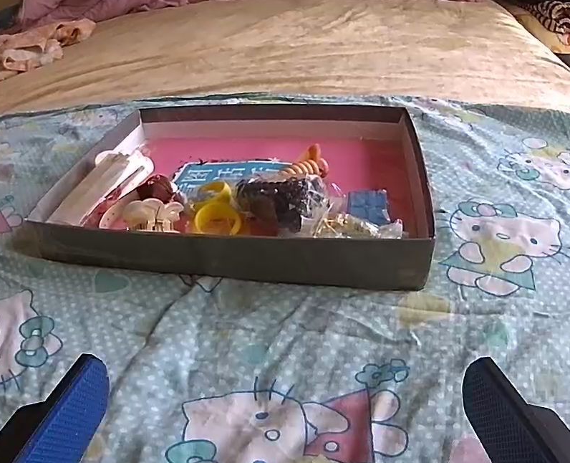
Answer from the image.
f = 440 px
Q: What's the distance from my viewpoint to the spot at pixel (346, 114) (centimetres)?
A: Roughly 44.1 centimetres.
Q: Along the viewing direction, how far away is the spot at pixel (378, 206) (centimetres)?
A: The depth is 30.3 centimetres.
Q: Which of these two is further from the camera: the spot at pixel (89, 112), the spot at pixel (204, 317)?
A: Looks like the spot at pixel (89, 112).
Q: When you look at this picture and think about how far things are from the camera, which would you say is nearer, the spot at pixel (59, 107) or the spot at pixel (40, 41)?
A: The spot at pixel (59, 107) is in front.
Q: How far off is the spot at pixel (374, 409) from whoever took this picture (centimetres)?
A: Close to 21.1 centimetres.
